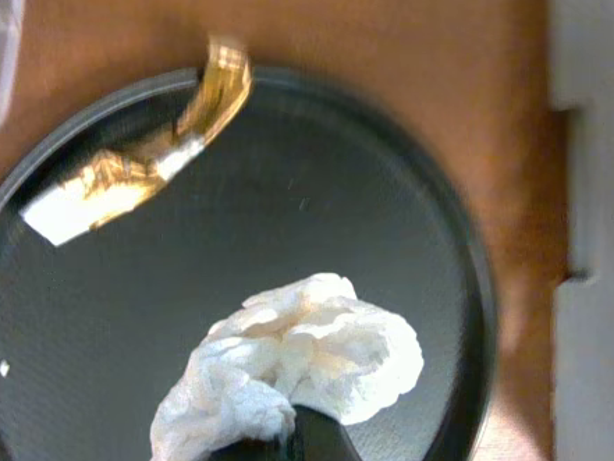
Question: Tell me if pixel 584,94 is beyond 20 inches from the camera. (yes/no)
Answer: no

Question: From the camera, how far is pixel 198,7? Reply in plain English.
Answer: That's 12.0 inches.

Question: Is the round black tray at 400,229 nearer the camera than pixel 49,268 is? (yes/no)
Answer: no

